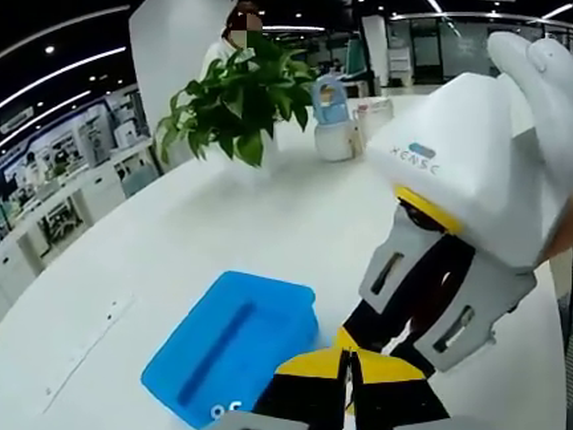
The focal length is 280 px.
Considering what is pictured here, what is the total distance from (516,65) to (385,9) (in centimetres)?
621.7

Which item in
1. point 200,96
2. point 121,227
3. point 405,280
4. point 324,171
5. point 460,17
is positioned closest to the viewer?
point 405,280

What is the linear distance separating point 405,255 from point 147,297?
41.5 centimetres

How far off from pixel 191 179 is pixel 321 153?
0.439 meters

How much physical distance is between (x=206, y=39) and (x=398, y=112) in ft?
8.533

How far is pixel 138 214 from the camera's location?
752mm

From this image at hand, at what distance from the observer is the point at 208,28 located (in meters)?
2.552

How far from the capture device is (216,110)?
21.45 inches

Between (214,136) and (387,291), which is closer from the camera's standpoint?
(387,291)

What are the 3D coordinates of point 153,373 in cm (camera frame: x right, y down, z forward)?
(-14.1, 15.1, 22.1)

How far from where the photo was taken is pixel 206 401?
23.1 centimetres

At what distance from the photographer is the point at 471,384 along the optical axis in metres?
0.168

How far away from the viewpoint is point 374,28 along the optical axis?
15.726 feet

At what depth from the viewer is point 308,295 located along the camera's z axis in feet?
0.868

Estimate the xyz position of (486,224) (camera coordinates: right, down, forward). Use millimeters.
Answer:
(51, 3, 59)

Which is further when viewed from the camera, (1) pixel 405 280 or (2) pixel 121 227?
(2) pixel 121 227

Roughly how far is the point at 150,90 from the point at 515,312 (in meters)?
3.458

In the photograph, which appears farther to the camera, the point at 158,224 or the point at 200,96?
the point at 158,224

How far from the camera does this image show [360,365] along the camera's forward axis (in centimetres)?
9.2

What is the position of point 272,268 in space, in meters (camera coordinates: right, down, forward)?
(-0.021, 0.076, 0.392)

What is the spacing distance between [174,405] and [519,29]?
651.3cm

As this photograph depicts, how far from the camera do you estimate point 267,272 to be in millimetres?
388

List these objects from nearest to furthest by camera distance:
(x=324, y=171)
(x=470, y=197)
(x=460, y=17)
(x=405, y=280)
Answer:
(x=470, y=197) → (x=405, y=280) → (x=324, y=171) → (x=460, y=17)
